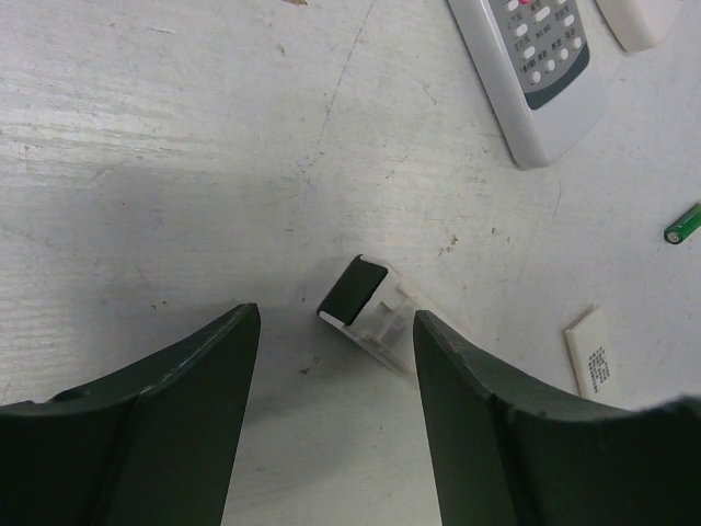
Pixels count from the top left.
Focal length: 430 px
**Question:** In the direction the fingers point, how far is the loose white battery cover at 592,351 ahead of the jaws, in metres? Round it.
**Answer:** Roughly 0.04 metres

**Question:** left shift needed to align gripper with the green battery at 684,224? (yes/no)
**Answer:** No

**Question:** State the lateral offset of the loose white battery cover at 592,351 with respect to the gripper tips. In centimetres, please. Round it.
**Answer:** Right by 14 centimetres

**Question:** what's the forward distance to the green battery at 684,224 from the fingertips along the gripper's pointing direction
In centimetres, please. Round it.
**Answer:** Roughly 11 centimetres

